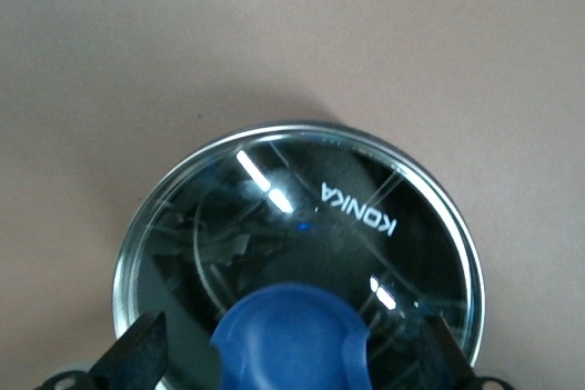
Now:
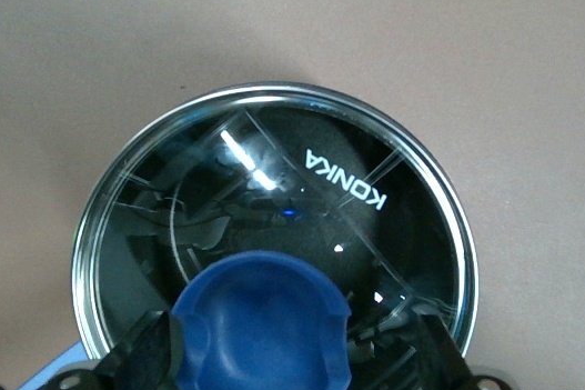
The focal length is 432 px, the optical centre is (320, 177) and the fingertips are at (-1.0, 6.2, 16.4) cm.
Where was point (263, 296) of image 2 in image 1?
[290, 323]
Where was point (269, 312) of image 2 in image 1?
[296, 337]
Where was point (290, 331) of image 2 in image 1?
[315, 352]
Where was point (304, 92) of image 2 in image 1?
[316, 130]
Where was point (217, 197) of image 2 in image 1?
[237, 217]
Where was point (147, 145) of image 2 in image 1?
[175, 182]
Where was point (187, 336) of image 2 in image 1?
[224, 360]
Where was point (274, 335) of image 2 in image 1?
[301, 356]
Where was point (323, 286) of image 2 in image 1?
[343, 311]
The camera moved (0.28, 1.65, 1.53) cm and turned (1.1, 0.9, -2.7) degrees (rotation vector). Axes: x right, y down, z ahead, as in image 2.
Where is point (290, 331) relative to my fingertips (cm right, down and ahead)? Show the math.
Match in image 1: (315, 352)
Lens distortion: small
Without the rotation = (315, 352) rotated by (-1.1, -0.9, 2.7) degrees = (300, 361)
Shift in y = 361 - 331 = 30 px
Pixels from centre = 361 - 177 = 184 px
Depth = (focal length * move down - pixels from centre * move ahead) / shift = (432 * 1.65 - 184 * 1.53) / 30 = (712.8 - 281.52) / 30 = 431.28 / 30 = 14.4 cm
Right of the camera = (x - centre x) * depth / focal length = (290 - 320) * 14.4 / 432 = -1.0 cm
Down from the camera = (y - centre y) * depth / focal length = (331 - 177) * 14.4 / 432 = 5.1 cm
Offset = (right, down, depth) - fingertips = (-1.0, 5.1, 14.4) - (-1.0, 6.2, 16.4) = (0.0, -1.1, -2.0) cm
If I closed now, would that point be between the fingertips? maybe
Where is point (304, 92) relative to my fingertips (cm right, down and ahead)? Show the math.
Match in image 1: (316, 130)
Lens distortion: small
Without the rotation = (316, 130) rotated by (-1.1, -0.9, 2.7) degrees = (311, 138)
Shift in y = 138 - 92 = 46 px
Pixels from centre = 138 - 177 = -39 px
Depth = (focal length * move down - pixels from centre * move ahead) / shift = (432 * 1.65 - (-39) * 1.53) / 46 = (712.8 - (-59.67)) / 46 = 772.47 / 46 = 16.8 cm
Right of the camera = (x - centre x) * depth / focal length = (304 - 320) * 16.8 / 432 = -0.6 cm
Down from the camera = (y - centre y) * depth / focal length = (92 - 177) * 16.8 / 432 = -3.3 cm
Offset = (right, down, depth) - fingertips = (-0.6, -3.3, 16.8) - (-1.0, 6.2, 16.4) = (0.4, -9.5, 0.4) cm
If I closed now, would that point be between the fingertips? no
